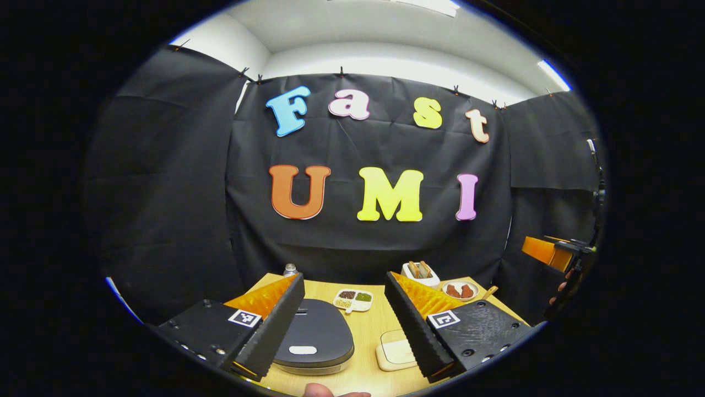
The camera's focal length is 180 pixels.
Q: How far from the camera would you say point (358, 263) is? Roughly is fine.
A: 82 centimetres.
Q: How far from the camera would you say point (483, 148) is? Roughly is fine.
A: 81 centimetres.
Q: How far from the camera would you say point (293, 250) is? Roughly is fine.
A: 81 centimetres.
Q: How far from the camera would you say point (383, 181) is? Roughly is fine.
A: 87 centimetres.
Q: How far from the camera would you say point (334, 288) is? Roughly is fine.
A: 68 centimetres.
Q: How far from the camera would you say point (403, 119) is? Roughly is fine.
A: 86 centimetres.
